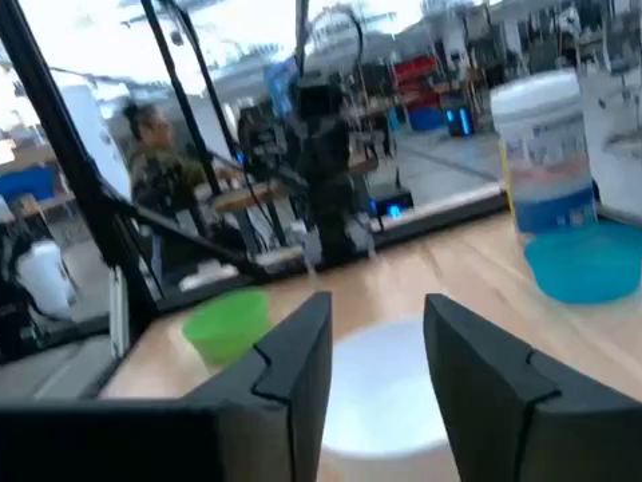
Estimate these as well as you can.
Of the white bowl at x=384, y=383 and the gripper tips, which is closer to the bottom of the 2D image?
the white bowl at x=384, y=383

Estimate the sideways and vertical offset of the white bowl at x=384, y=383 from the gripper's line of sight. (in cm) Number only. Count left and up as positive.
-2.7, -20.0

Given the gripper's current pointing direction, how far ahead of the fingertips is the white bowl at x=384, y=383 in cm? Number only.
22.1

